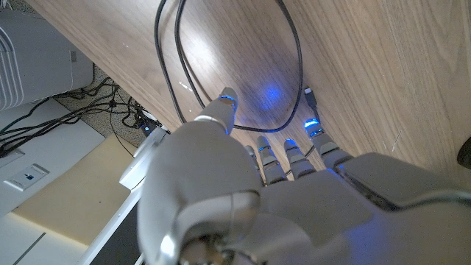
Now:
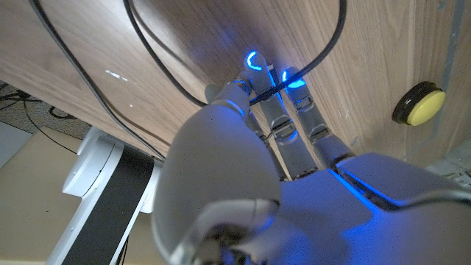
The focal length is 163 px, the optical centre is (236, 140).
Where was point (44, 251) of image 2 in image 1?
[91, 234]
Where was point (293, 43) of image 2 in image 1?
[332, 71]
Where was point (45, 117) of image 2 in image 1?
[117, 125]
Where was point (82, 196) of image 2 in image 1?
[132, 189]
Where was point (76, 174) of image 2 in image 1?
[132, 168]
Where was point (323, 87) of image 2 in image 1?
[364, 114]
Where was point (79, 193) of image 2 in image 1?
[130, 186]
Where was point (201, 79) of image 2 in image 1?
[246, 95]
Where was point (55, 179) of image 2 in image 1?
[111, 176]
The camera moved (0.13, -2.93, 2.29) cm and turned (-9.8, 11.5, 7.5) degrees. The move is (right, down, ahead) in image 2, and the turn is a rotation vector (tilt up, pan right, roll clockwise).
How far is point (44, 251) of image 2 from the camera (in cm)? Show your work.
Same point in image 1: (91, 234)
Lens distortion: small, but non-square pixels can throw off triangulation
Estimated depth ≈ 67.6 cm
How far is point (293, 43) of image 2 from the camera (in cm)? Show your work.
Same point in image 1: (332, 71)
Lens distortion: small, but non-square pixels can throw off triangulation
Estimated depth ≈ 20.4 cm
